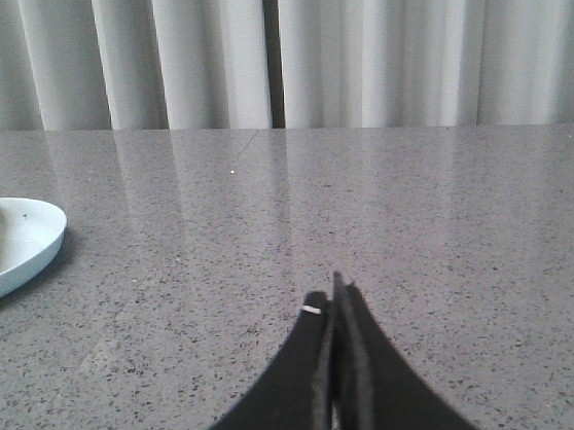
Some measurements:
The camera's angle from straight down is 67 deg.
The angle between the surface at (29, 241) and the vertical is 78 deg.
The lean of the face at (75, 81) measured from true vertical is 2 deg.
